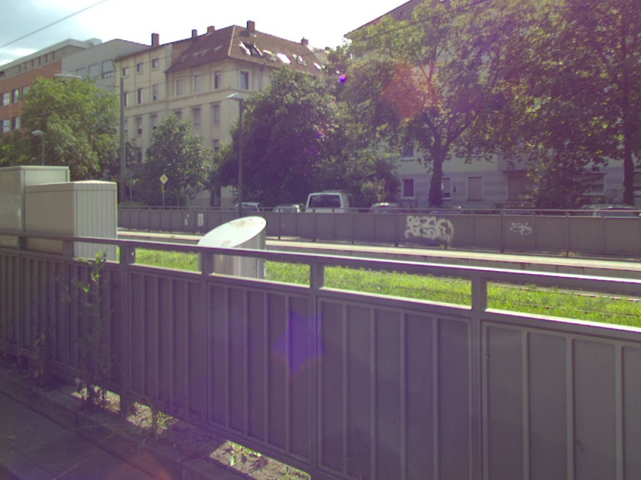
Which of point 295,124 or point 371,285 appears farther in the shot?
point 295,124

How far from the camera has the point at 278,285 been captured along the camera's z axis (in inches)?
407

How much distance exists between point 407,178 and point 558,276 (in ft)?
115

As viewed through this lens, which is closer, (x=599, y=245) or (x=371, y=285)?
(x=371, y=285)

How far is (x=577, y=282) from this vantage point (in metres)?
10.6

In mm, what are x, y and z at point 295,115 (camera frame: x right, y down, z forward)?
(-1449, -6860, 33766)

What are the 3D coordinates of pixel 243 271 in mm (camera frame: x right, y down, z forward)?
(-1653, 638, 12924)

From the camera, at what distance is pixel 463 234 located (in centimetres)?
1462

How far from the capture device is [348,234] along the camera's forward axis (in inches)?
662

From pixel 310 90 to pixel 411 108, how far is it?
900 centimetres

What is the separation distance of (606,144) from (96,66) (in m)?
65.1

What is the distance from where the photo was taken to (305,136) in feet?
109

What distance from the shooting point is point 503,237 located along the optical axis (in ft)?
45.7

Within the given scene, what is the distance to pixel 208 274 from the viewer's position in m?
12.0

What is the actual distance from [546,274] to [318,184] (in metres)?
23.1

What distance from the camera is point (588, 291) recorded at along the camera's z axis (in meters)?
9.97

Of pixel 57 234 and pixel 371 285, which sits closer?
pixel 57 234

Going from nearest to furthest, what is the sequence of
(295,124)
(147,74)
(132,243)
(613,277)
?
(132,243), (613,277), (295,124), (147,74)

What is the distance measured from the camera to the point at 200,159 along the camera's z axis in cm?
3471

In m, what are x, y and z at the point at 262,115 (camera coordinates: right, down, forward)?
(-3.39, -7.01, 34.49)

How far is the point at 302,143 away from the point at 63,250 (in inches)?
1170

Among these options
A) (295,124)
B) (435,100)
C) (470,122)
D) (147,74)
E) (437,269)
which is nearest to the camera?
(437,269)

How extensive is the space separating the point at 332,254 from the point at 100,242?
10.7 metres
